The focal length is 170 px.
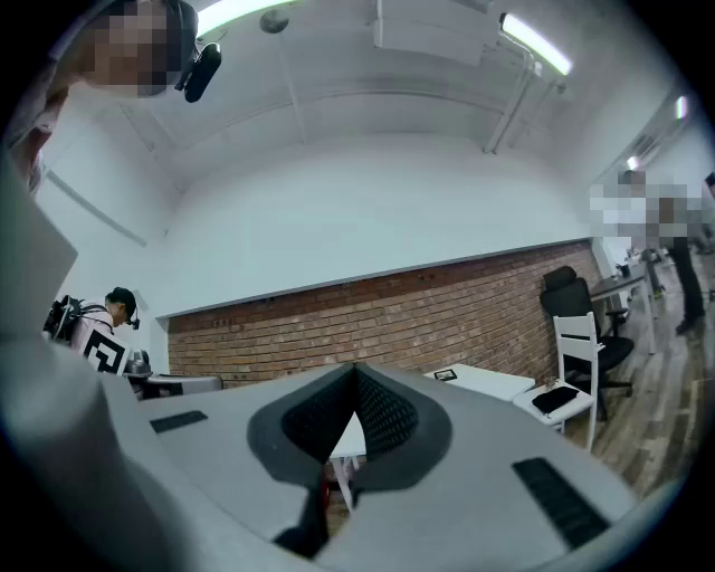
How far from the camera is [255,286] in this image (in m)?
0.993

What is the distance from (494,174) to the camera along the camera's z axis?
4.378 feet

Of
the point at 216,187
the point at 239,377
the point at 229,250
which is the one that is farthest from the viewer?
the point at 216,187

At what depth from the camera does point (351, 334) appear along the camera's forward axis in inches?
40.78

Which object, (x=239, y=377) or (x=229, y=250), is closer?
(x=239, y=377)

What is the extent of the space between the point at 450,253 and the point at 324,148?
5.140ft

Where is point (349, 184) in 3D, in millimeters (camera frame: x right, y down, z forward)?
(-88, -795, 1241)

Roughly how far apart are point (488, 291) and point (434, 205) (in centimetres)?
78.4

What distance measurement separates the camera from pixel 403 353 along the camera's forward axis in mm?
991

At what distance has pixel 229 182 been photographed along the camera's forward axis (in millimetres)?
1319

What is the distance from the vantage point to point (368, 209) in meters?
1.158

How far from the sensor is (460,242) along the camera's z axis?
107.3 centimetres

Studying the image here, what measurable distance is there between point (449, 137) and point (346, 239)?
6.422 ft

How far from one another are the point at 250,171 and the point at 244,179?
0.118 metres

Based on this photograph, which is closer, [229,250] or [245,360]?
[245,360]

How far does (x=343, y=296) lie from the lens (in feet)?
3.657

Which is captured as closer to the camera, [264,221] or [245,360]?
[245,360]

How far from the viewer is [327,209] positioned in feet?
3.818

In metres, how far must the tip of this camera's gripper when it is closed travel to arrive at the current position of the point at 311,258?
1.009

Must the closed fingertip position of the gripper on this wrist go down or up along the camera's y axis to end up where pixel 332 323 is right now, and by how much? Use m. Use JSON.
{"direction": "down", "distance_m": 0.204}

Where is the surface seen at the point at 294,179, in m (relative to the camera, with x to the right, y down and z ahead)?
(-0.574, -0.912, 1.281)

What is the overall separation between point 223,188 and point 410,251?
1888 millimetres

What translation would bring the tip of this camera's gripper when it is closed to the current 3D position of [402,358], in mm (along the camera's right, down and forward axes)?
(273, 411, 875)

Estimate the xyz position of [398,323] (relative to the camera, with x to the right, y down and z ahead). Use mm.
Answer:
(246, 257, 1052)

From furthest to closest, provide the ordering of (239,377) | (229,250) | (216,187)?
(216,187) → (229,250) → (239,377)

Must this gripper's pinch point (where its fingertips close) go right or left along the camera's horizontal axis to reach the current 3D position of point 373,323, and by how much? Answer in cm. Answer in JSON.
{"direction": "right", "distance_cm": 9.4}

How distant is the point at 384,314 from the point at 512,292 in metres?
1.080
